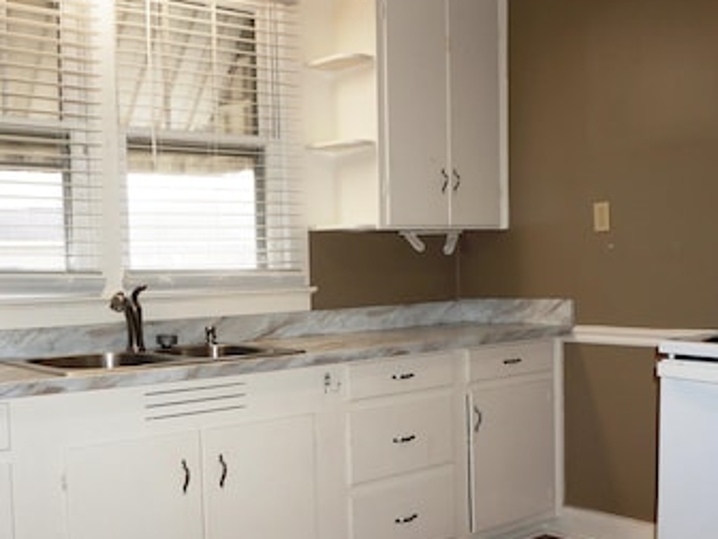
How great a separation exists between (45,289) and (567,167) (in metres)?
2.09

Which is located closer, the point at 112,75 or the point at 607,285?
the point at 112,75

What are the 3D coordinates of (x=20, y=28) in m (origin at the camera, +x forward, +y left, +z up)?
(2.88, 1.08, 0.76)

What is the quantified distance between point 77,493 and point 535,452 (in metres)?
1.92

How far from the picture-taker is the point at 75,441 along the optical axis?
2359mm

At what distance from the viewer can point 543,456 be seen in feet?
11.9

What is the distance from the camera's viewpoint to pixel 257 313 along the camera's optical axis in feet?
11.2

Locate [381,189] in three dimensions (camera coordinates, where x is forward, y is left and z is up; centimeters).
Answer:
(348, -8, 30)

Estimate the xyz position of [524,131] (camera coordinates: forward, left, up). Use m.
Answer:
(3.87, -0.70, 0.58)

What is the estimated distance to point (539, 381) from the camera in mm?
3626

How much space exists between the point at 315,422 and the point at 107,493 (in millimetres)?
730

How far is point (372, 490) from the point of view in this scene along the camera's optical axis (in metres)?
3.03

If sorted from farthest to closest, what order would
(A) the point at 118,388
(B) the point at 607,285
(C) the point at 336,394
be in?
(B) the point at 607,285, (C) the point at 336,394, (A) the point at 118,388

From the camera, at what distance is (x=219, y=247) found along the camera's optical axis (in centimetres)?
334

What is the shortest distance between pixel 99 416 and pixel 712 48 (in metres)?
2.43

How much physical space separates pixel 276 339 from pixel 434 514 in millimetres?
880

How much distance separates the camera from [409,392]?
315cm

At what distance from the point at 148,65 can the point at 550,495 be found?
2283 mm

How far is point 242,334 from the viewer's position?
11.0 ft

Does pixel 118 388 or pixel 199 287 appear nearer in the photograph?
pixel 118 388

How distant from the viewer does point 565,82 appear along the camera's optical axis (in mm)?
3733

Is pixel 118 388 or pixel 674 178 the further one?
pixel 674 178

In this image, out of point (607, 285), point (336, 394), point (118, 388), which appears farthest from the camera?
point (607, 285)
